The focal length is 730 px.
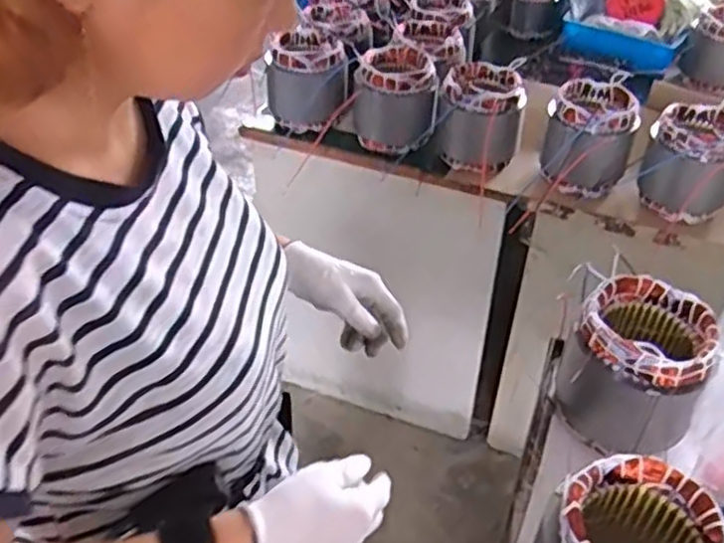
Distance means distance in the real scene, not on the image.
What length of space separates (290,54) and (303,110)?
12.0 centimetres

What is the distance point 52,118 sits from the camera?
40.9 cm

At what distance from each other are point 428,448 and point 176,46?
1654 mm

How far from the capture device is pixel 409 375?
179.2 centimetres

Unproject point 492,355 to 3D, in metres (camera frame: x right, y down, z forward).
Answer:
(0.307, 0.197, 1.703)

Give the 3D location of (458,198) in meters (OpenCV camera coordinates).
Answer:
(0.192, -0.144, 1.433)

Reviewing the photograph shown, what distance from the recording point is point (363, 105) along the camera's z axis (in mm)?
1456

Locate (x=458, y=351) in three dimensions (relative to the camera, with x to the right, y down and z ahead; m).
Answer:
(0.227, 0.188, 1.702)

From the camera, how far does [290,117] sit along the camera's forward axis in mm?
1554

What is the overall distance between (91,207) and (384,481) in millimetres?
326

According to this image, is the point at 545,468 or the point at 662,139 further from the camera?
the point at 662,139

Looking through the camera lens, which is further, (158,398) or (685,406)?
(685,406)

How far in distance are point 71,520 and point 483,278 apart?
1.083m

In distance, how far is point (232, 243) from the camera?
0.587 metres

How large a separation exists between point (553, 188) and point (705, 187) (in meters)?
0.259

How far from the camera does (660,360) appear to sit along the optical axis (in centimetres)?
73.3

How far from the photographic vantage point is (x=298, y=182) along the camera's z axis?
1.491 metres

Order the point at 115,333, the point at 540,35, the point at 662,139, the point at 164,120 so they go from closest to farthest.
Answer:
the point at 115,333, the point at 164,120, the point at 662,139, the point at 540,35

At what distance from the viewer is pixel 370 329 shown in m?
0.741

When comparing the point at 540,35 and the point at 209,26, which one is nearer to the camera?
the point at 209,26

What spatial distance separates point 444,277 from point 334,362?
1.598 ft

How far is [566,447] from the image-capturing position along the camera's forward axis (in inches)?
32.72

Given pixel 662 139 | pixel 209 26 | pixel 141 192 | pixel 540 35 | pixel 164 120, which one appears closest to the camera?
pixel 209 26
